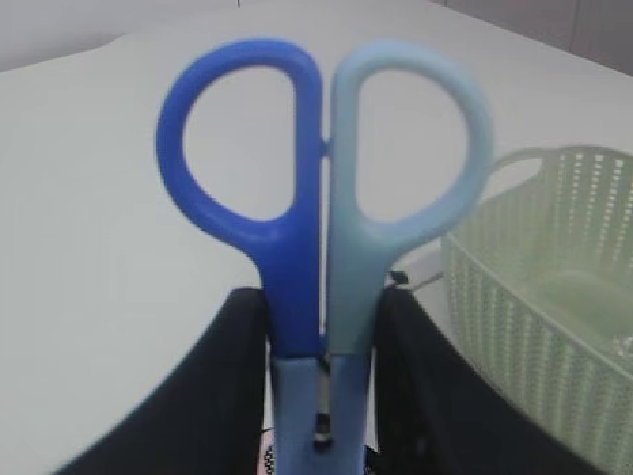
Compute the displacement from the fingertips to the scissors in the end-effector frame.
Left 0.1 cm / down 0.3 cm / back 0.6 cm
